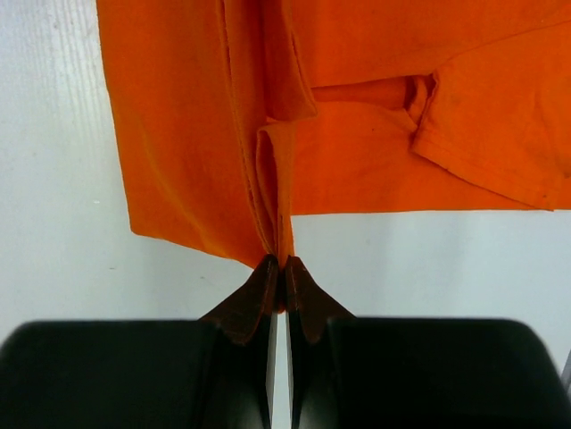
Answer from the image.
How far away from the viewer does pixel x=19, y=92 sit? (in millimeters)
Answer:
220
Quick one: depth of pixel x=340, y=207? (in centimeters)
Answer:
28.4
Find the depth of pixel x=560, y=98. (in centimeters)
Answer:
27.4
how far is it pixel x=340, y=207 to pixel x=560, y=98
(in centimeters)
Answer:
19.3
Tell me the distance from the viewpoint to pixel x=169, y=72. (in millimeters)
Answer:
211
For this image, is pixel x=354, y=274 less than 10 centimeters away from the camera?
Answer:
no
